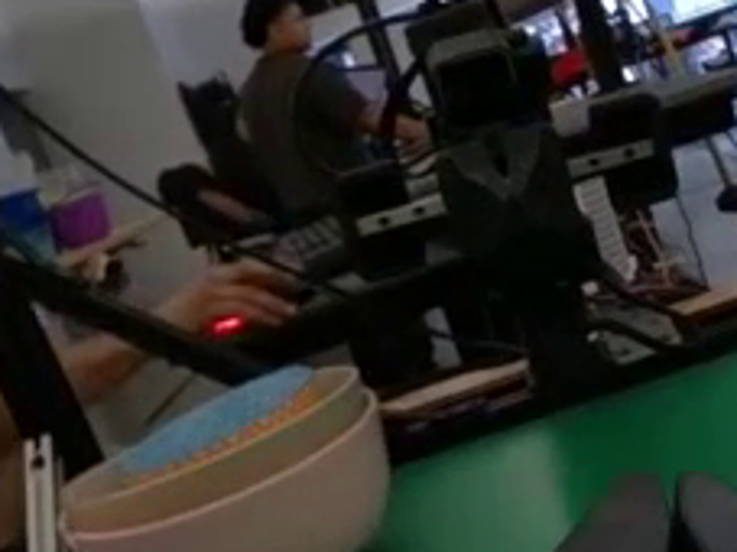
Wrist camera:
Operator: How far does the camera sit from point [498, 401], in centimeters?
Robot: 75.0
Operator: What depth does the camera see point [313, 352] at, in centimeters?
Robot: 115.6
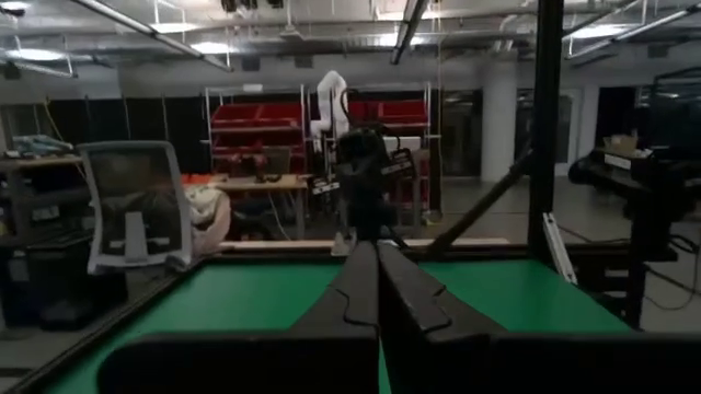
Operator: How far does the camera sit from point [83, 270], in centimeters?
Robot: 239.7
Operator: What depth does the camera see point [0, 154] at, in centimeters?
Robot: 325.0
